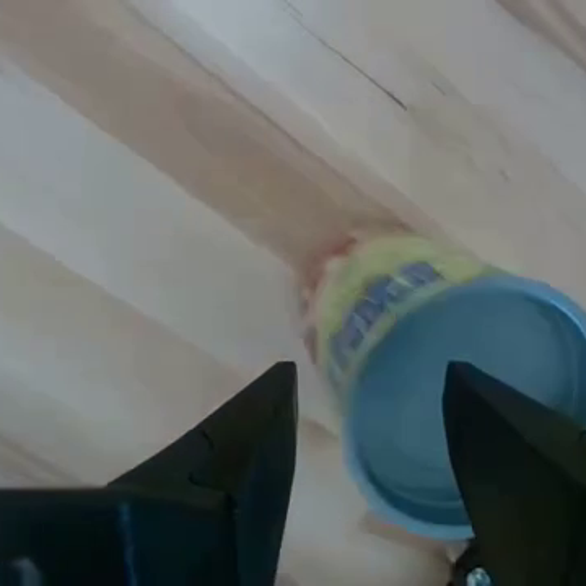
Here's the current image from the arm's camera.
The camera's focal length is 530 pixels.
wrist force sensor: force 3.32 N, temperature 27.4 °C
Estimate the straight-line distance from the gripper tips to the yellow-labelled can near column 422, row 362.
About 1.5 cm.
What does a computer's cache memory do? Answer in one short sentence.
It stores frequently used data so it can be accessed quickly.
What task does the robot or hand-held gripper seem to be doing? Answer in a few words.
Grasping a small tub
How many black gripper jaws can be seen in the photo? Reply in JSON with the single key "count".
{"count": 2}
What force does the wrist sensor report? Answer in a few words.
3.32 N
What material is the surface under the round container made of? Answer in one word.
Wood
